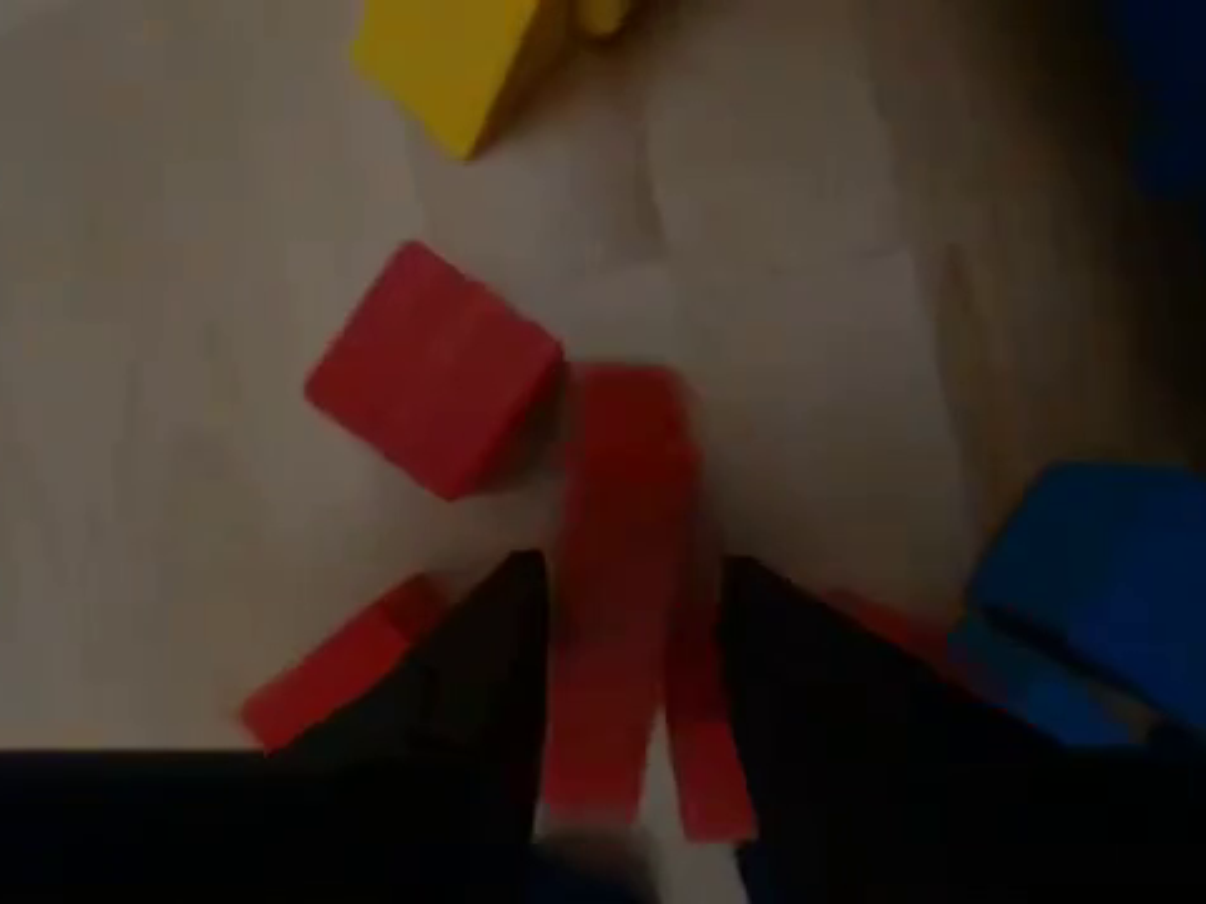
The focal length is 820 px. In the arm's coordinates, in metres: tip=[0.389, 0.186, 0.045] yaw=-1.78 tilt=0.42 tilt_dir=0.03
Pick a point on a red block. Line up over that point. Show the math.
Red block: at (435, 372)
Spot straight below the gripper: (633, 566)
Error right in the image ~ -0.030 m
Error up in the image ~ 0.032 m
Image right, in the arm's axes = (cos(yaw), sin(yaw)) = (cos(-1.78), sin(-1.78)) = (-0.208, -0.978)
Image up, in the arm's axes = (-sin(yaw), cos(yaw)) = (0.978, -0.208)
Move = error right * image right + error up * image up = -0.030 * (-0.208, -0.978) + 0.032 * (0.978, -0.208) = (0.038, 0.023) m
New position = tip + move = (0.389, 0.186) + (0.038, 0.023) = (0.427, 0.209) m
Length of the move = sqrt(0.038**2 + 0.023**2) = 0.044 m
Lined up before moving (within 0.02 m)? 0.044 >= 0.02, so no
